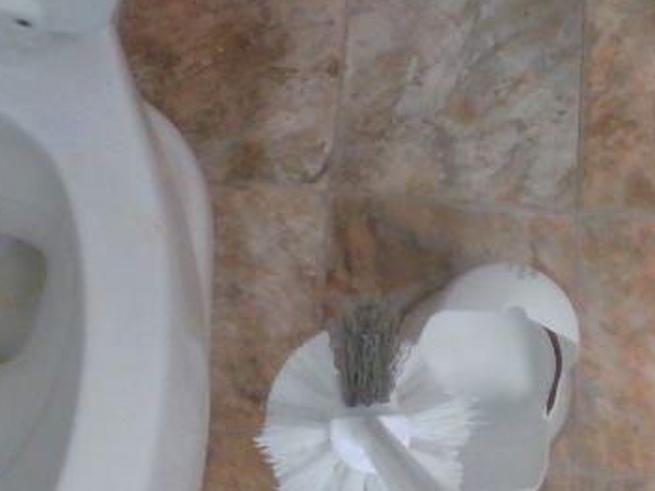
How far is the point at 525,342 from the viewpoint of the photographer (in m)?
0.863

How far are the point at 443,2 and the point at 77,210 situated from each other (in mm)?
532

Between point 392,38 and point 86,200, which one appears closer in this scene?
point 86,200

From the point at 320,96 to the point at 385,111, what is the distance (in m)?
0.057

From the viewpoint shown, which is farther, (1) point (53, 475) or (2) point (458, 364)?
(2) point (458, 364)

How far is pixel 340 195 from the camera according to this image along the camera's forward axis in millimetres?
938

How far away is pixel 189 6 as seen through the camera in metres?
0.986

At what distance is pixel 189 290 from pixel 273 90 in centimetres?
43.6

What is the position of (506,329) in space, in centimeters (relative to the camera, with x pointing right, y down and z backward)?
(13.2, 6.2, -85.5)

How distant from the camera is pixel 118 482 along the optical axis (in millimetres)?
504

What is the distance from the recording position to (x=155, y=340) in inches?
20.55

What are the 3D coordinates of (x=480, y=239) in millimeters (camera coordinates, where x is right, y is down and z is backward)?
(124, -5, -926)

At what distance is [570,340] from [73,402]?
1.115 feet

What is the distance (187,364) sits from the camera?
539mm

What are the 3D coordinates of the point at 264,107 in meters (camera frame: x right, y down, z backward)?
(-0.054, -0.118, -0.960)

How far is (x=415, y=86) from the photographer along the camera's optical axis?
963 mm

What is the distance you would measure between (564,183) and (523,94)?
0.278ft

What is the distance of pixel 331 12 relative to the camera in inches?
38.61

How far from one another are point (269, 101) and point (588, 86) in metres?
0.267

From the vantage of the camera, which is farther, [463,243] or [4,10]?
[463,243]

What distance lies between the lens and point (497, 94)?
959 millimetres
